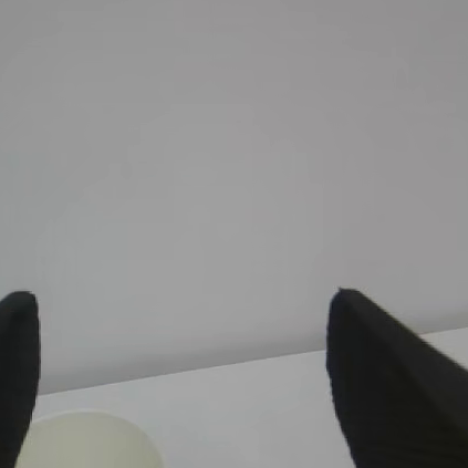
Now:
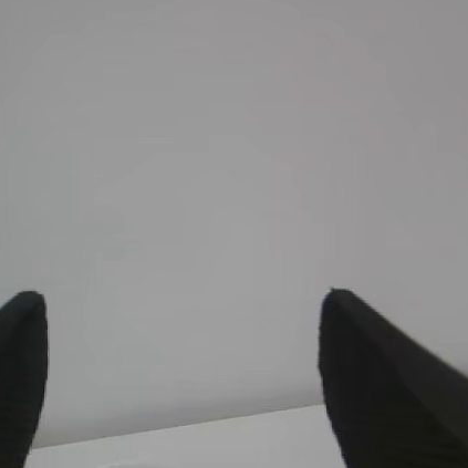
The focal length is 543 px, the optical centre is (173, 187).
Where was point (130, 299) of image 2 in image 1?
[91, 243]
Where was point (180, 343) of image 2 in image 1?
[144, 290]
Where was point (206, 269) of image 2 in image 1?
[172, 213]
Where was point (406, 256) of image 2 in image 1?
[377, 201]
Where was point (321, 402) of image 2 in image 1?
[286, 350]
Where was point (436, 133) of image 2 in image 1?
[413, 72]
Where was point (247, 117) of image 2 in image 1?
[218, 48]
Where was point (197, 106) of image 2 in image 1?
[165, 34]
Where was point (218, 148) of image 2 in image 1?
[187, 82]
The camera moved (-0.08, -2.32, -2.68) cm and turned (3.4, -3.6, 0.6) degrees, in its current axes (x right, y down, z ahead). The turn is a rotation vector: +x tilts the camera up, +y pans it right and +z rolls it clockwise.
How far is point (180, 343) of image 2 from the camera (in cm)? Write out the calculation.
Match in image 1: (144, 290)
Lens distortion: small
With the camera's turn undone = (144, 290) rotated by (-3.4, 3.6, -0.6) degrees = (179, 324)
Parallax in y = 324 - 343 = -19 px
Pixels from centre = 324 - 187 = 137 px
Depth = (focal length × move down - pixels from centre × move ahead) / parallax = (543 × (-2.32) - 137 × (-2.68)) / (-19) = (-1259.76 - (-367.16)) / (-19) = -892.6 / (-19) = 47.0 cm
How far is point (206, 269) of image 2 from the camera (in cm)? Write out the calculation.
Match in image 1: (172, 213)
Lens distortion: small
With the camera's turn undone = (172, 213) rotated by (-3.4, 3.6, -0.6) degrees = (207, 245)
Parallax in y = 245 - 269 = -24 px
Pixels from centre = 245 - 187 = 58 px
Depth = (focal length × move down - pixels from centre × move ahead) / parallax = (543 × (-2.32) - 58 × (-2.68)) / (-24) = (-1259.76 - (-155.44)) / (-24) = -1104.32 / (-24) = 46.0 cm
